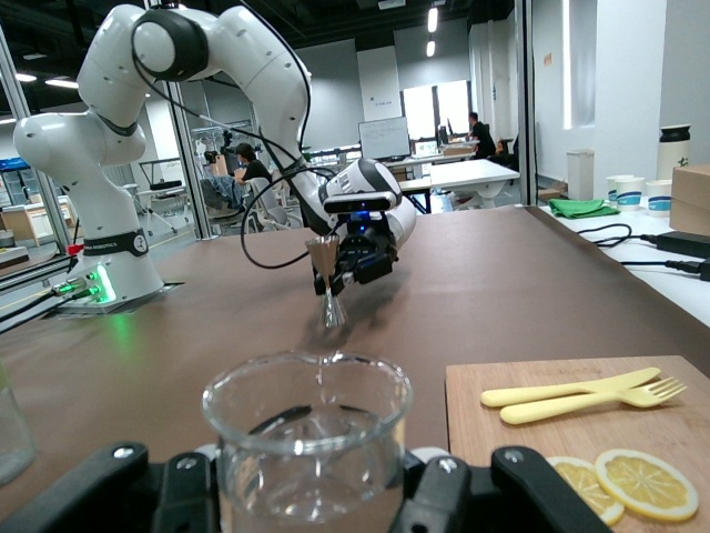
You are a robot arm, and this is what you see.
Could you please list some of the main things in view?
Robot arm, jigger, glass beaker, cutting board, yellow cutlery, lemon slices, green cloth, paper cups
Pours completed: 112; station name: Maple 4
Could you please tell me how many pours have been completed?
112 pours
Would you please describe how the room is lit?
The room is lit by ceiling lights, with bright daylight coming through the windows at the back.
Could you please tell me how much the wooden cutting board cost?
Sorry, the photo can't show that.
Give me the range from the camera to the cup at (304, 444). Roughly is fine.
100 millimeters
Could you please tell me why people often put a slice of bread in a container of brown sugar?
The bread gives off moisture, which helps keep the brown sugar soft.
